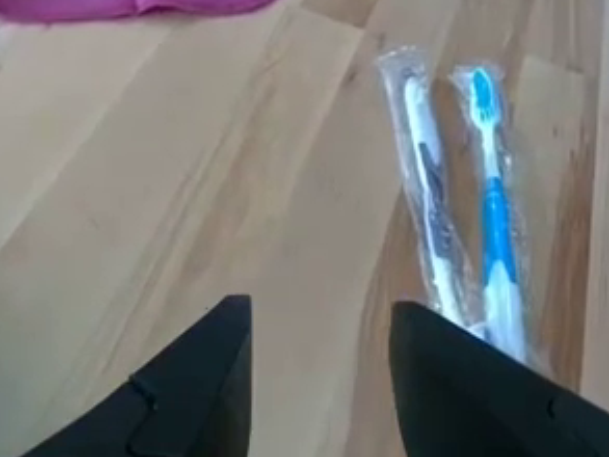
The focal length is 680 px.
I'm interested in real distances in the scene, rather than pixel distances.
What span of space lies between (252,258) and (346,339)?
0.048 meters

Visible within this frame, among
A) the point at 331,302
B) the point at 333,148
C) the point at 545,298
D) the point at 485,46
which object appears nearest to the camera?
the point at 331,302

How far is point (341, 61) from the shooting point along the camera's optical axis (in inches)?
13.87

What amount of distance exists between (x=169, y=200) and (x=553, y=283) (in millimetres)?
165

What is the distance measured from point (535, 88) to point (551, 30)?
6.1cm

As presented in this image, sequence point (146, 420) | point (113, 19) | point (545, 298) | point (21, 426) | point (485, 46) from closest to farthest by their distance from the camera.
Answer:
point (146, 420) < point (21, 426) < point (545, 298) < point (113, 19) < point (485, 46)

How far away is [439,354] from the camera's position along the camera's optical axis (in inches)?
3.37

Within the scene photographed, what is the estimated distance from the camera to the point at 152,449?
61mm

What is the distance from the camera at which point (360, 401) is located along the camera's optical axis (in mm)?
240

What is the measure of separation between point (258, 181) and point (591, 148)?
6.92 inches

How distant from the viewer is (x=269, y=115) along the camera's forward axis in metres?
0.317

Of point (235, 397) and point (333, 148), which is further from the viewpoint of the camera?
point (333, 148)

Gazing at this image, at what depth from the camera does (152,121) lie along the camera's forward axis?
0.985 feet

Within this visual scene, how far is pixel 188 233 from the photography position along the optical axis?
0.877ft

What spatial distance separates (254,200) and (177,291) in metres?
0.056

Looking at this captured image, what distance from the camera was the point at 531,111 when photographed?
14.07 inches

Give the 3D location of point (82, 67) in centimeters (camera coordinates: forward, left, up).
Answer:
(31.1, 10.5, 7.6)

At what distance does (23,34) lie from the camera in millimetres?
317

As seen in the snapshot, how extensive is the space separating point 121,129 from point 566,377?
209 mm

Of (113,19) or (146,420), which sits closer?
(146,420)

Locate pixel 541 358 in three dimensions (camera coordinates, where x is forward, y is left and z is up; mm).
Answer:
(266, -91, -50)

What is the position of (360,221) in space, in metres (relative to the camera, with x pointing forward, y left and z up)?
(0.289, -0.023, 0.003)
